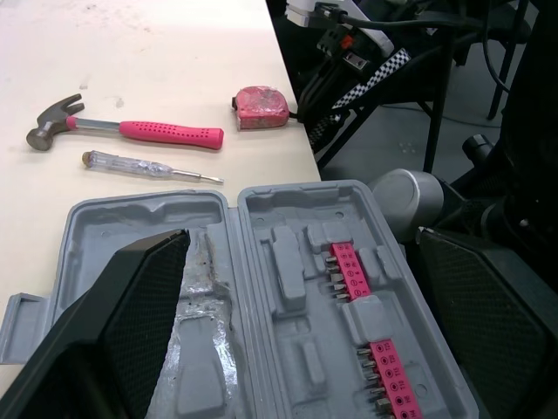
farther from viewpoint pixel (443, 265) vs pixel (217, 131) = Pixel (217, 131)
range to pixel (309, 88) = 37.4 cm
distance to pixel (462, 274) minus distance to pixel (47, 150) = -24.8 cm
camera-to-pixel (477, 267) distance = 7.5 cm
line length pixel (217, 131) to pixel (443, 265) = 29.2 cm
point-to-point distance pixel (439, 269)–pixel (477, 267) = 1.8 cm
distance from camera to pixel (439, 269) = 9.2 cm
